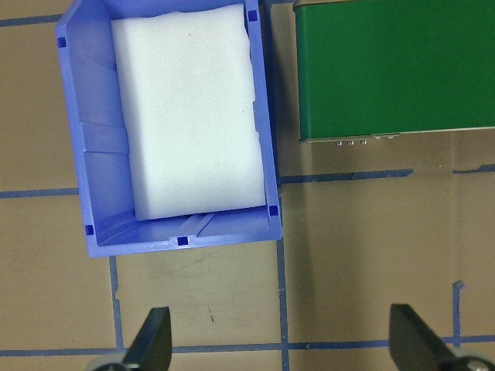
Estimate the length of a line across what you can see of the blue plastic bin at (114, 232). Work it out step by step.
Physical size ≈ 20.1 cm
Edges: (70, 130), (267, 110)
Size in the image = sqrt((267 - 70)^2 + (130 - 110)^2) = 198 px
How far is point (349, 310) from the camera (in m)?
0.504
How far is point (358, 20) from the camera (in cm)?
40.2
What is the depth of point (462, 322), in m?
0.496
